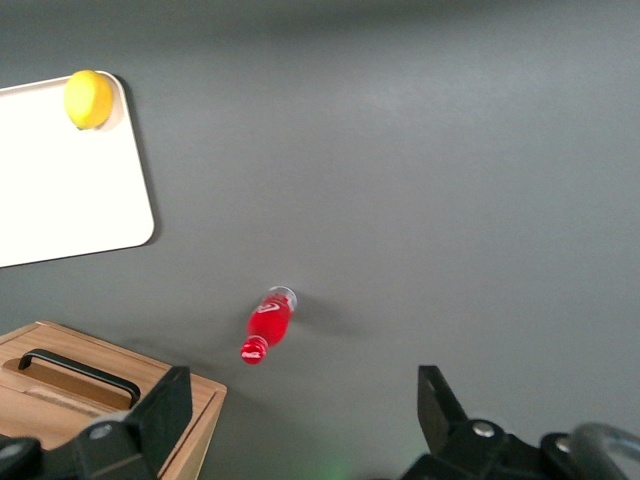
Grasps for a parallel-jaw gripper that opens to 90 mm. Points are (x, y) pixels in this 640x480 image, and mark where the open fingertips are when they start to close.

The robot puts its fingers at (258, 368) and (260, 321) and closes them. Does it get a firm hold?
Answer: Yes

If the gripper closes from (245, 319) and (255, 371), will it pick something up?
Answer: Yes

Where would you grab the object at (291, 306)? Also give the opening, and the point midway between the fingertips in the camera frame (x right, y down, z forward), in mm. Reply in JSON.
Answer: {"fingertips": [[237, 333], [280, 346]], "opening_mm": 57, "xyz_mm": [-84, 128, 493]}

